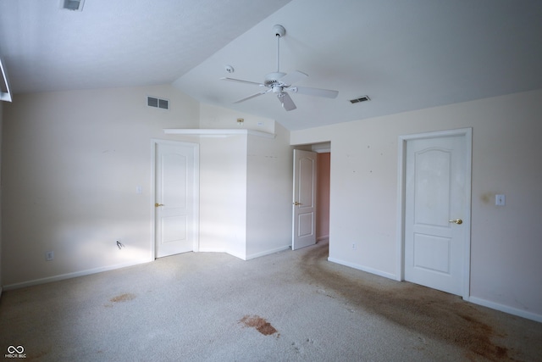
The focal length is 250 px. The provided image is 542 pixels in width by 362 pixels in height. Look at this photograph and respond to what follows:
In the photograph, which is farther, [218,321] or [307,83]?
[307,83]

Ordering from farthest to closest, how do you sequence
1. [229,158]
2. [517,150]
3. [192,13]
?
[229,158]
[517,150]
[192,13]

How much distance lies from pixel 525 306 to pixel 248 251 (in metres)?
3.52

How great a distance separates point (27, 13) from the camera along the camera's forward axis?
1.68m

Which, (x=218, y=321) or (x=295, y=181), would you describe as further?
(x=295, y=181)

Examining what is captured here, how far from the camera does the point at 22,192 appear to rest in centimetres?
314

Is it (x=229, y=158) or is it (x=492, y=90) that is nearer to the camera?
(x=492, y=90)

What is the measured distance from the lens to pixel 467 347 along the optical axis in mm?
2129

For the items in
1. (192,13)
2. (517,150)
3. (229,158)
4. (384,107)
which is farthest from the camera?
(229,158)

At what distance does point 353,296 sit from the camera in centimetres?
304

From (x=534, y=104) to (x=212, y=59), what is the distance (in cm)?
361

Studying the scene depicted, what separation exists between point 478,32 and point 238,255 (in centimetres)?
418

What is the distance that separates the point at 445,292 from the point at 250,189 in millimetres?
3111

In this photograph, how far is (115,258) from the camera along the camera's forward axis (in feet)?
12.6

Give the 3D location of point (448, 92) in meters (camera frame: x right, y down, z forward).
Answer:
(2.04, -1.01, 2.87)

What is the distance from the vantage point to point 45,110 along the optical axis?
3.27m

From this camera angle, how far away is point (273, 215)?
15.6 feet

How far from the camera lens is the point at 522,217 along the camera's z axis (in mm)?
2627

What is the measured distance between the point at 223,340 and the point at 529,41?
11.7 ft

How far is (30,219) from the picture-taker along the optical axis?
3195 millimetres

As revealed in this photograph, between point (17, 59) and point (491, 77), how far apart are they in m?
4.50

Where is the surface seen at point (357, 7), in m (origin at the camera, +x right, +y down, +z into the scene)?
(0.71, -1.42, 2.05)

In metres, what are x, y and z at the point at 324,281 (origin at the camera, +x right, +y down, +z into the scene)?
(0.74, 1.40, 3.47)
